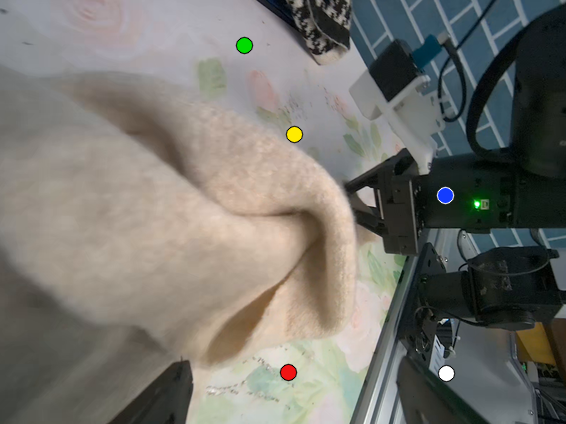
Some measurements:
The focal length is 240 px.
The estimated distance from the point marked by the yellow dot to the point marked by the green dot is 4.2 inches.
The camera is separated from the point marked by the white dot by 13.8 inches.
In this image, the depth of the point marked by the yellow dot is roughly 11.5 inches.
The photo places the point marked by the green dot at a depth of 11.1 inches.
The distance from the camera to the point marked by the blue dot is 7.3 inches.
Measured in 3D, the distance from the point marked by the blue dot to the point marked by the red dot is 7.7 inches.
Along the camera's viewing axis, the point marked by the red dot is 8.2 inches out.
